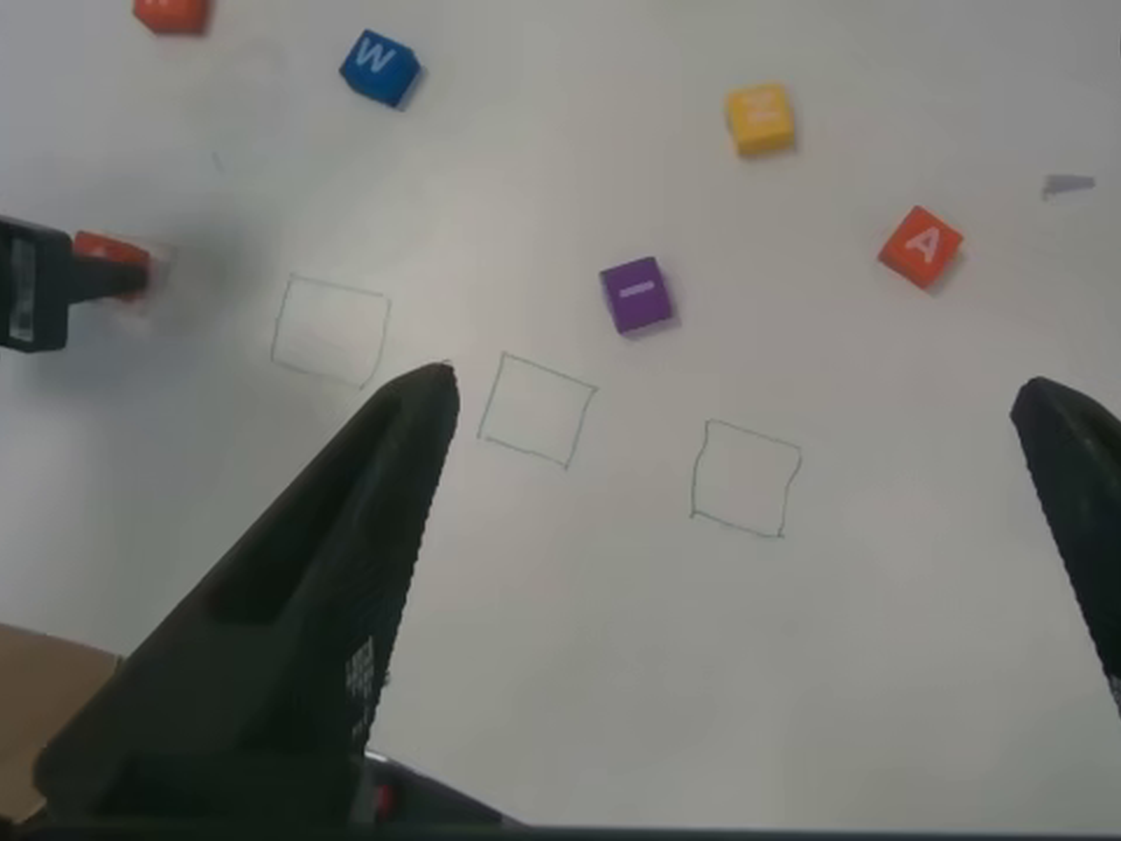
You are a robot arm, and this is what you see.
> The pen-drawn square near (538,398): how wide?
4.8 centimeters or so.
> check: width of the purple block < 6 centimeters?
yes
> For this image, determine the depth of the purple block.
The depth is 38.0 centimeters.
